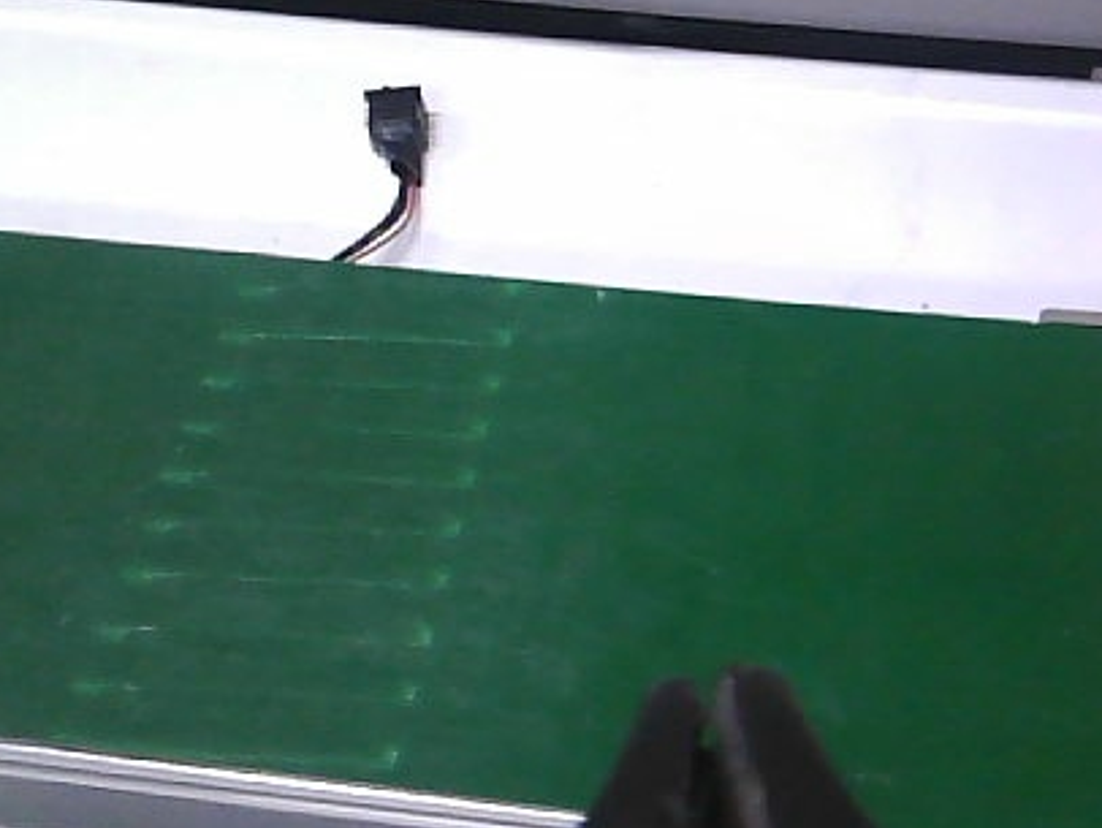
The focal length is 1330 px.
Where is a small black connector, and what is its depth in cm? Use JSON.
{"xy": [400, 134], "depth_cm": 48.8}
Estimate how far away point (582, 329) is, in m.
0.366
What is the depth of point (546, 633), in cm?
31.8
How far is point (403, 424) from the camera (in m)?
0.351
